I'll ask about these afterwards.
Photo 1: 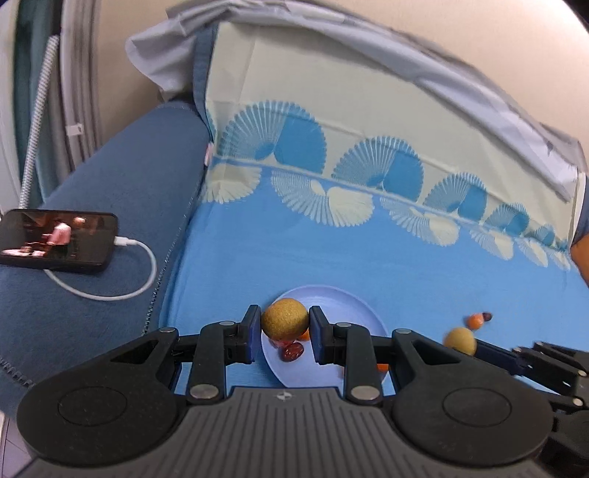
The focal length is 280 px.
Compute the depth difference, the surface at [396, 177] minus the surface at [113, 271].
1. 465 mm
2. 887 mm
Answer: 1
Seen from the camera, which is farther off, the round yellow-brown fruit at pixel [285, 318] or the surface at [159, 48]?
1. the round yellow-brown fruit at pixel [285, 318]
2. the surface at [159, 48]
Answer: 2
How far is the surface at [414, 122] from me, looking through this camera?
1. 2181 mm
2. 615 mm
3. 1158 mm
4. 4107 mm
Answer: 2
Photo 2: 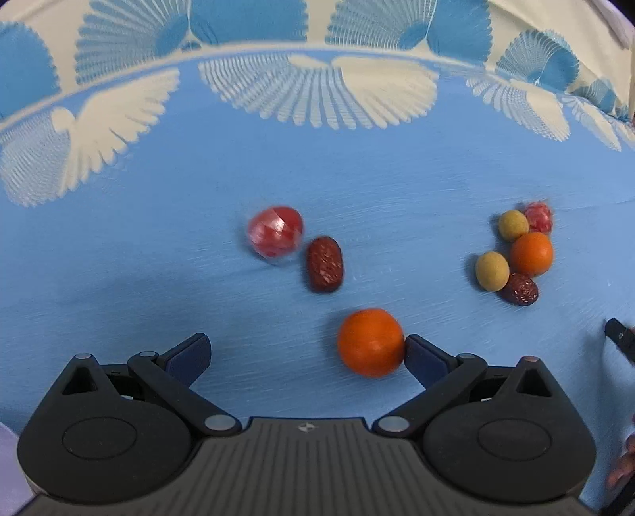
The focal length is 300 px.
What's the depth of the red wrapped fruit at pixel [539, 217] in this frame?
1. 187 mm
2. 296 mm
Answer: 1
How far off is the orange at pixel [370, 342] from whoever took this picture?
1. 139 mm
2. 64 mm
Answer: 1
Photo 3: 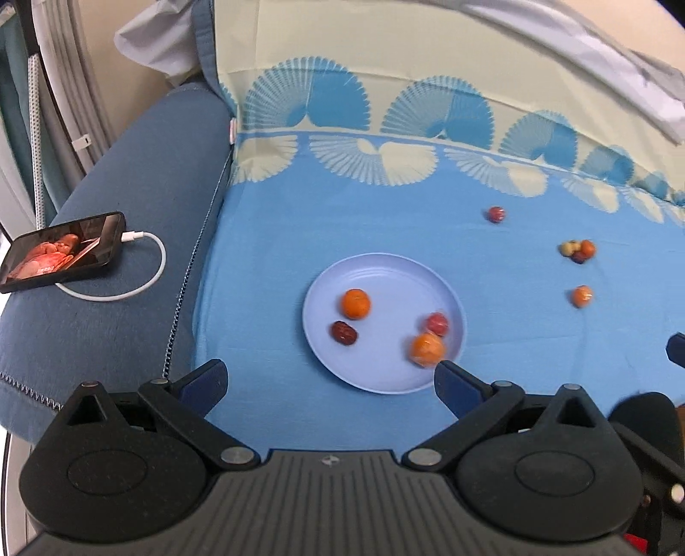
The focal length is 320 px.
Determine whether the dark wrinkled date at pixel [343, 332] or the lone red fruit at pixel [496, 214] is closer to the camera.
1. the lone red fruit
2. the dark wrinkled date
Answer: 2
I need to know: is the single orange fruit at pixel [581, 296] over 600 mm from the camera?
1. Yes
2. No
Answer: 2
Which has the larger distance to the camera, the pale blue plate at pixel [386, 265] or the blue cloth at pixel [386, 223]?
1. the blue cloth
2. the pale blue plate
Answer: 1
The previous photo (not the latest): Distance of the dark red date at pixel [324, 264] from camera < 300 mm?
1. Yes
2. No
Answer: 1
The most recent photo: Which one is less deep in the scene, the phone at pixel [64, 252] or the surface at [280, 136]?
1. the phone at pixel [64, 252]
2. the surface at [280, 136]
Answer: 1
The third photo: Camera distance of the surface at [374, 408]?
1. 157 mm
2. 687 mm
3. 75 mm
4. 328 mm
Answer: 4
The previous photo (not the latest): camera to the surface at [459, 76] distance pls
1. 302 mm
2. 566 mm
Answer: 1
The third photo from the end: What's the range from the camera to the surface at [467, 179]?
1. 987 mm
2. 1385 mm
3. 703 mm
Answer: 3
